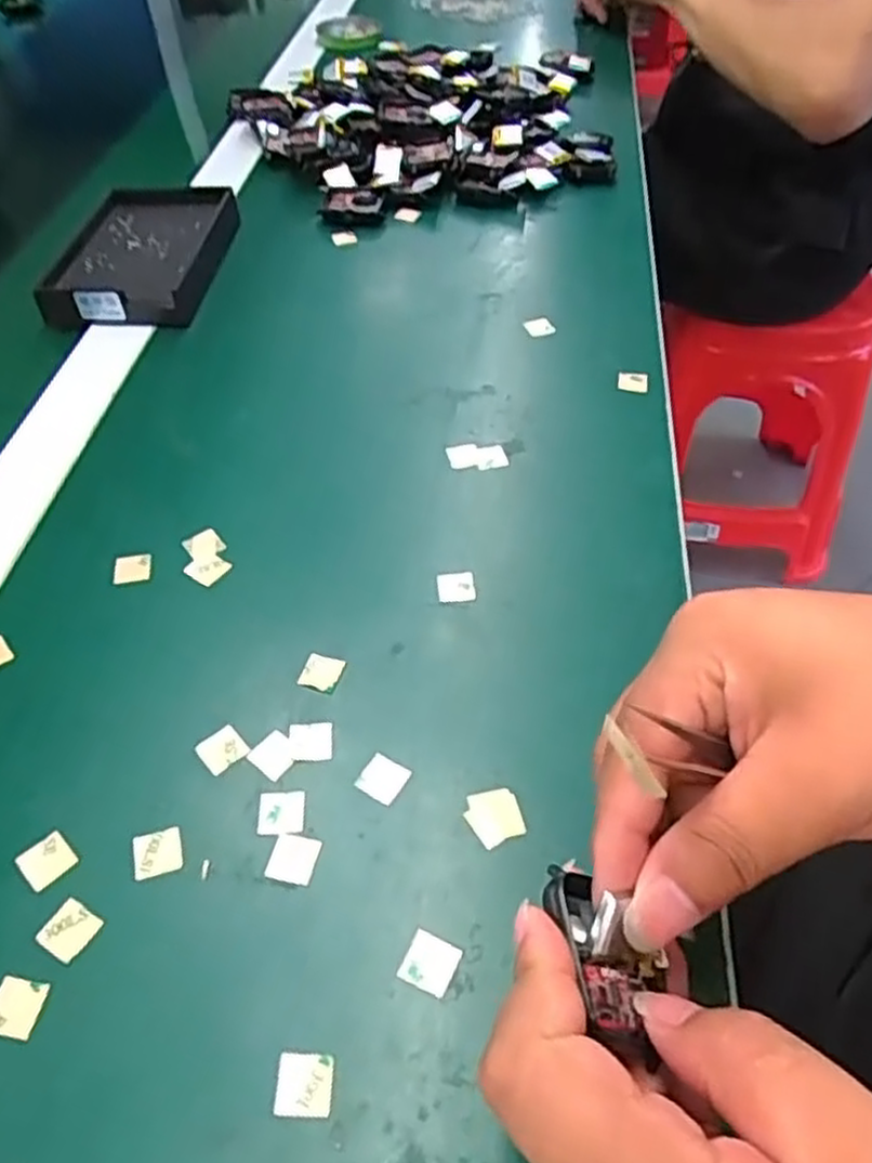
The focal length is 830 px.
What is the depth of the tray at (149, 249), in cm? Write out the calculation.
Endpoints: (44, 320), (231, 190)
Real size ≈ 14.7 cm
Apparent size = √((231 - 44)² + (320 - 190)²) = 228 px
Distance = focal length · real size / apparent size = 830 · 14.7 / 228 = 53.5 cm
